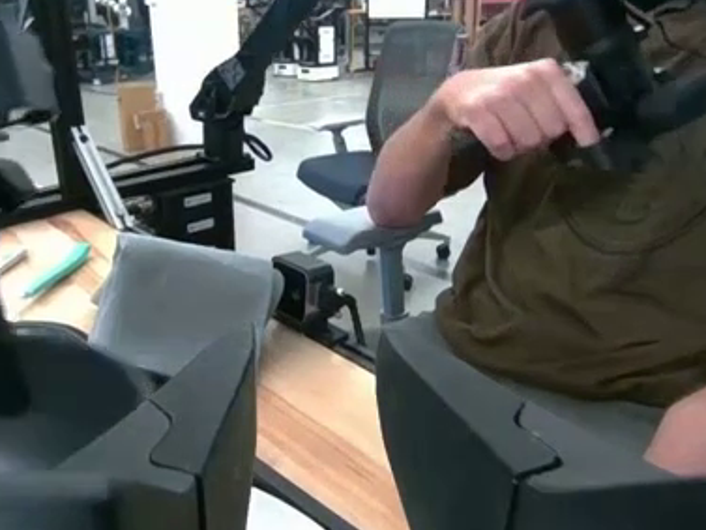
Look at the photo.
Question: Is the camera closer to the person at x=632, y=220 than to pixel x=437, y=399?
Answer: nope

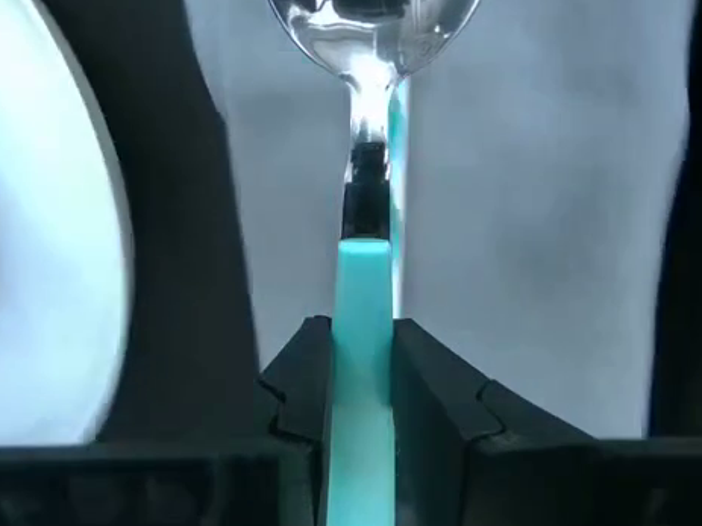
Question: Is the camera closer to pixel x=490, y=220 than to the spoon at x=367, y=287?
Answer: nope

